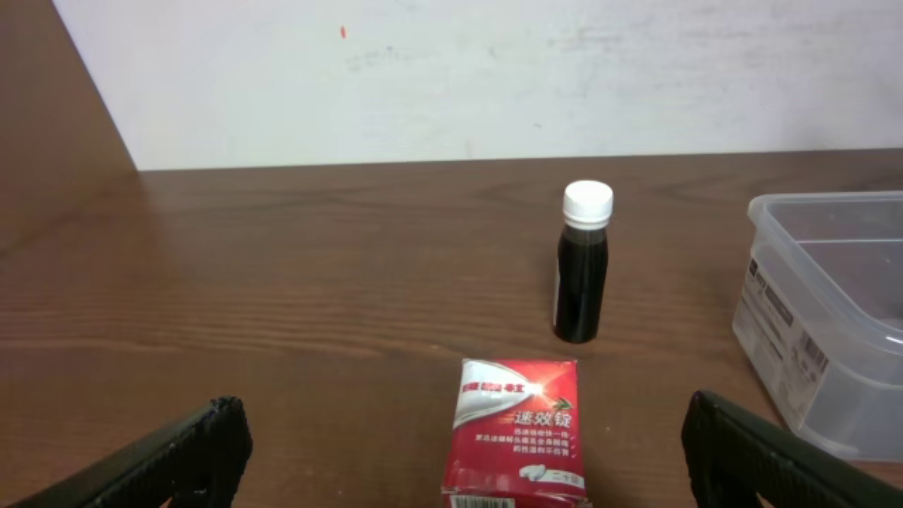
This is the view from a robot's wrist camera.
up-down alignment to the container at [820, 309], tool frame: 5 cm down.
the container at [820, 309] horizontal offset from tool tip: 19 cm right.
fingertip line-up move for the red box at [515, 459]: 3 cm right; 9 cm down.
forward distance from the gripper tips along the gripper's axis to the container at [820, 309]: 12 cm.
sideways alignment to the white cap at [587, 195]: 8 cm right.
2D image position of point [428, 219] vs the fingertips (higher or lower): Higher.
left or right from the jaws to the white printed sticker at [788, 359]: Right.
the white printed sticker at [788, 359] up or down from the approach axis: Down.
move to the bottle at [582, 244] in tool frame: 8 cm right; 5 cm down; 19 cm forward.
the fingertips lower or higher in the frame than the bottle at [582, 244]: Lower.
